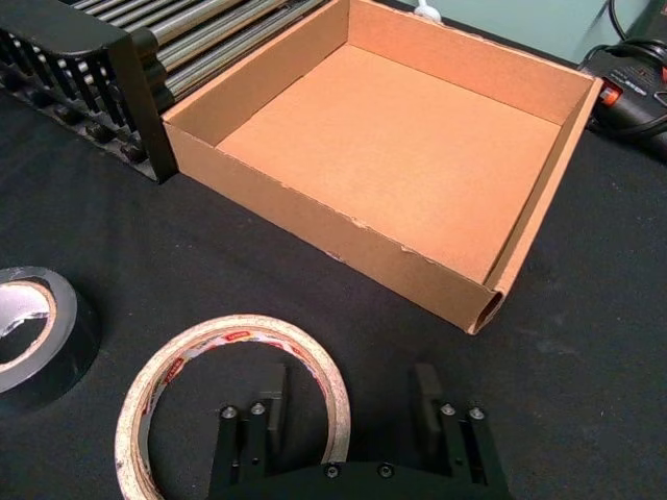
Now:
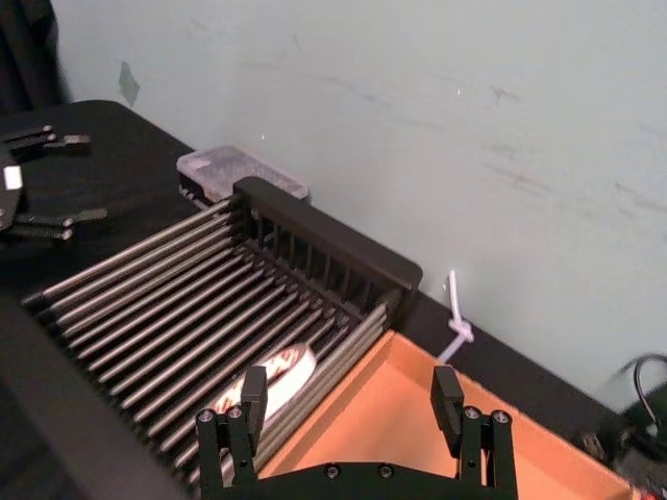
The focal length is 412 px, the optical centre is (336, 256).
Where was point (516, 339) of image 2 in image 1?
[488, 20]
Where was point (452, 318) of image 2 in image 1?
[418, 6]
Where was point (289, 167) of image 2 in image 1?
out of view
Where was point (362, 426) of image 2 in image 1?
[323, 84]
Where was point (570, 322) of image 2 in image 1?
out of view
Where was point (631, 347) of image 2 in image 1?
out of view
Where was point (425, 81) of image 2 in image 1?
out of view
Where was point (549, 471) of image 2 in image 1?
[516, 102]
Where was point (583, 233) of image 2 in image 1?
out of view
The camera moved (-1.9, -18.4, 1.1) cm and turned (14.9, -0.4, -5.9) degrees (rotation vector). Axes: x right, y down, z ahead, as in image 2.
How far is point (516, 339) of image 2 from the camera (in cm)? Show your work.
Same point in image 1: (488, 20)
Lens distortion: small
With the camera's turn undone = (488, 20) rotated by (-14.9, 0.4, 5.9) degrees = (492, 160)
Parallax in y = 160 - 339 = -179 px
Pixels from centre = 160 - 256 = -96 px
Depth = (focal length * move down - pixels from centre * move ahead) / parallax = (412 * (-18.4) - (-96) * 1.1) / (-179) = (-7580.8 - (-105.6)) / (-179) = -7475.2 / (-179) = 41.8 cm
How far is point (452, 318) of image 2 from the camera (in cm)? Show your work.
Same point in image 1: (418, 6)
Lens distortion: small
With the camera's turn undone = (418, 6) rotated by (-14.9, 0.4, 5.9) degrees = (430, 143)
Parallax in y = 143 - 318 = -175 px
Pixels from centre = 143 - 256 = -113 px
Depth = (focal length * move down - pixels from centre * move ahead) / parallax = (412 * (-18.4) - (-113) * 1.1) / (-175) = (-7580.8 - (-124.3)) / (-175) = -7456.5 / (-175) = 42.6 cm
